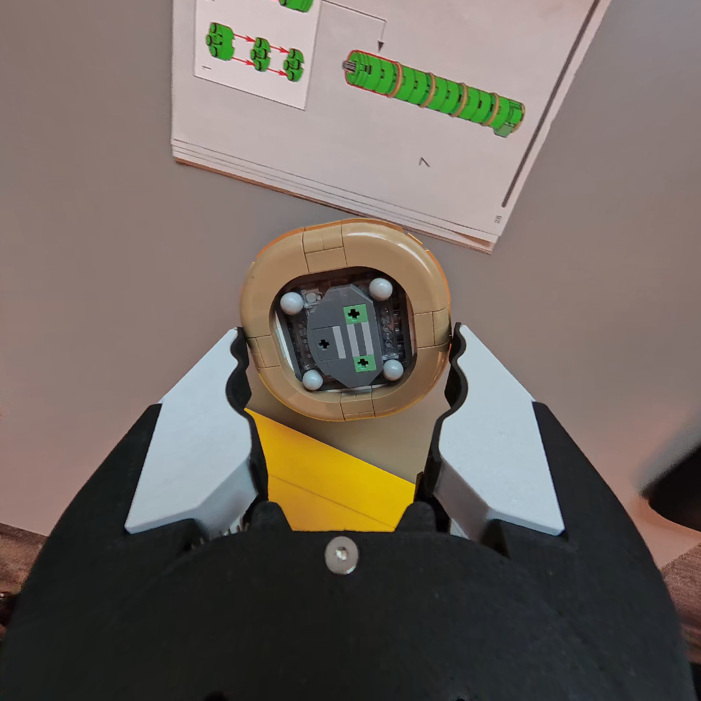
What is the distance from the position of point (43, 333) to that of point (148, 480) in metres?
0.225

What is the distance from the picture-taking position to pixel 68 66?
0.462 ft

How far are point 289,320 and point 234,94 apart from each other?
11.1 centimetres

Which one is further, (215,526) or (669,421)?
(669,421)

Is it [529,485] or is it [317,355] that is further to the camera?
[317,355]

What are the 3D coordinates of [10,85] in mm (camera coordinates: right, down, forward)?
(-169, -132, 146)

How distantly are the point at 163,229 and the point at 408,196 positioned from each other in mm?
140

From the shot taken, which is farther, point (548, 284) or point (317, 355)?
point (548, 284)

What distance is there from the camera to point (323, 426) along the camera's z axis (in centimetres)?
22.4

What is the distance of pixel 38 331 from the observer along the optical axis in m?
0.207

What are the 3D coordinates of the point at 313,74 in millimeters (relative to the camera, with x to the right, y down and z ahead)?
(-17, -127, 135)

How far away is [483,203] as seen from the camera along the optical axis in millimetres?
152

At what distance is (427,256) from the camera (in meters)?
0.119

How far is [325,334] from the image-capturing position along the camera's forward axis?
13.3cm

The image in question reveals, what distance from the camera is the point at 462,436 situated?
0.249ft

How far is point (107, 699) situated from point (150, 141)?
204 mm

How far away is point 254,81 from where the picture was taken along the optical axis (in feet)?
0.452

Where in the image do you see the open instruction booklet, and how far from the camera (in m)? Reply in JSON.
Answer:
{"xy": [379, 133], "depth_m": 0.143}
